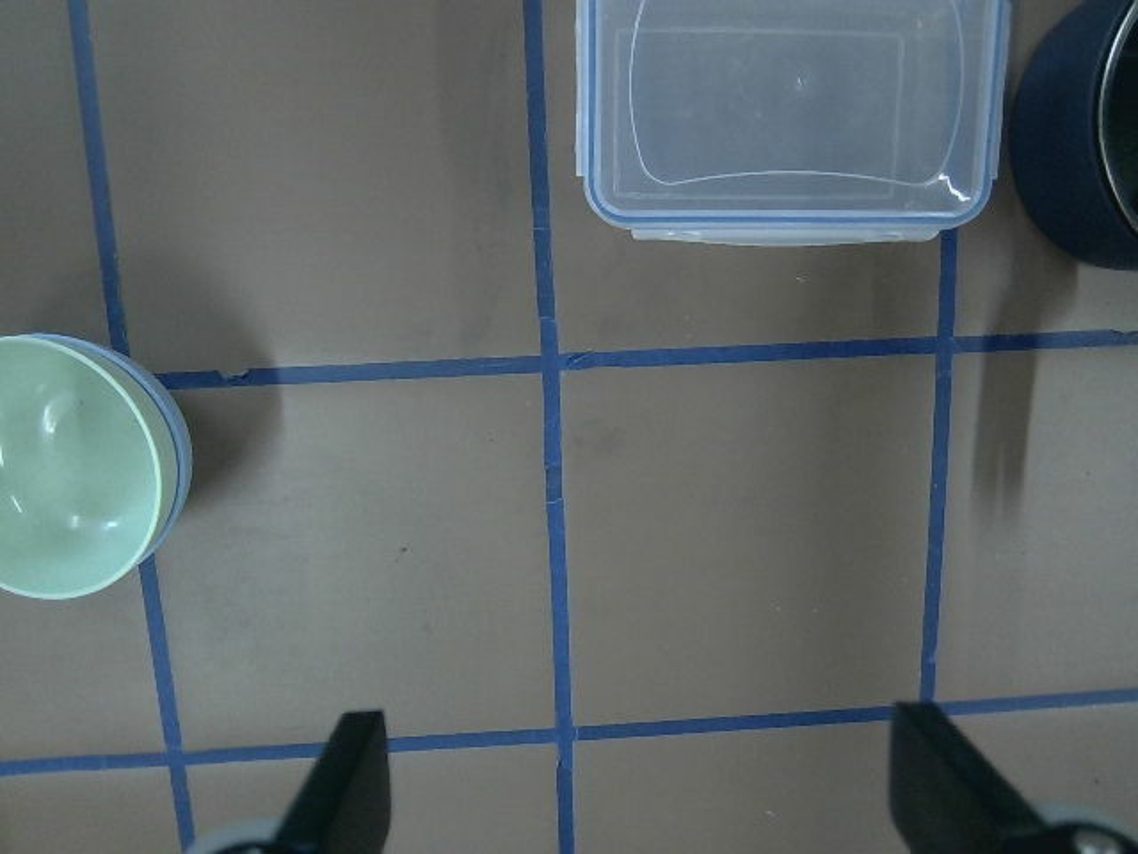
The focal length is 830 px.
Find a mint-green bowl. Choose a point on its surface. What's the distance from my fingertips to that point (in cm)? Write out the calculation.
Where the fingertips would meet: pixel (633, 724), depth ~ 16.0 cm
Mint-green bowl: pixel (89, 454), depth ~ 47.3 cm
Forward = object depth - fingertip depth = 47.3 - 16.0 = 31.3 cm
Right of the fingertips ~ -28.8 cm
Down from the fingertips ~ -4.2 cm
Straight-line distance = sqrt(forward**2 + right**2 + down**2) = sqrt(31.3**2 + (-28.8)**2 + (-4.2)**2) = 42.7 cm
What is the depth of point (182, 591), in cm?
49.9
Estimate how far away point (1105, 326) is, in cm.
49.7
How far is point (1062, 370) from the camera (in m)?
0.500
